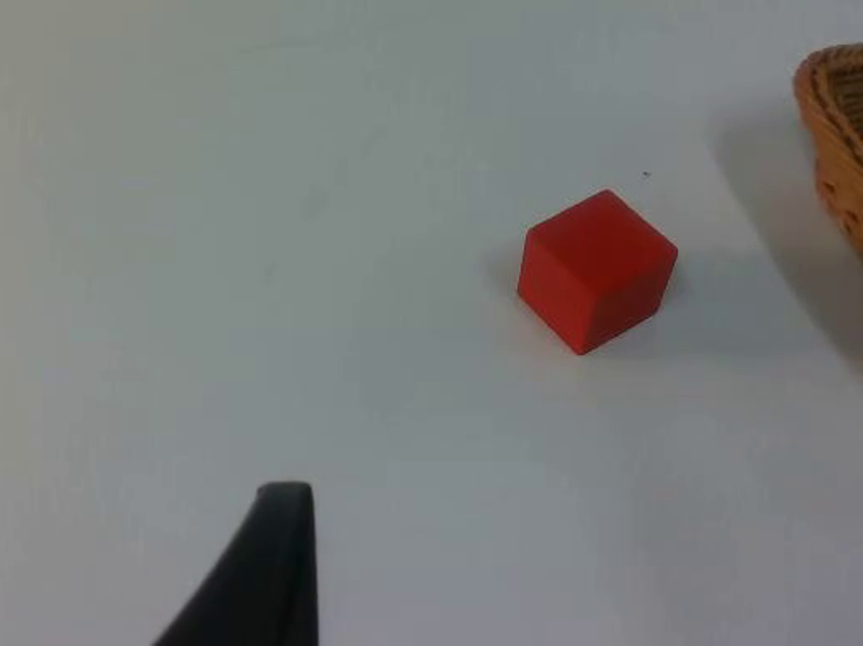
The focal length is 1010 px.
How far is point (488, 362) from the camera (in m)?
0.476
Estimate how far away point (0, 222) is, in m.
0.541
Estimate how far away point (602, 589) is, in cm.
40.5
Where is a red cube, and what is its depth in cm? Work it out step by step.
Location: (597, 270)
Endpoints: (542, 320), (642, 220)
Size in pixels = √((642 − 542)² + (320 − 220)²) = 141 px
Physical size ≈ 6.6 cm
Distance = focal length × physical size / size in pixels = 1010 × 6.6 / 141 = 47.3 cm
